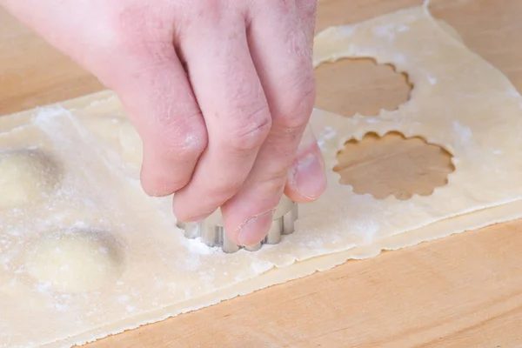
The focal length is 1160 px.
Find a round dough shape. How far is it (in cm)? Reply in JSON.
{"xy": [76, 260], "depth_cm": 46.2}
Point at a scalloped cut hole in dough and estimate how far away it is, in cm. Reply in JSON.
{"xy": [393, 166], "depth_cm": 51.6}
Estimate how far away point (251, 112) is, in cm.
38.3
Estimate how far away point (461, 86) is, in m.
0.556
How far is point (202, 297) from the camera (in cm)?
45.7
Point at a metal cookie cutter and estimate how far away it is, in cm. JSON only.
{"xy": [228, 246], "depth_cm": 47.1}
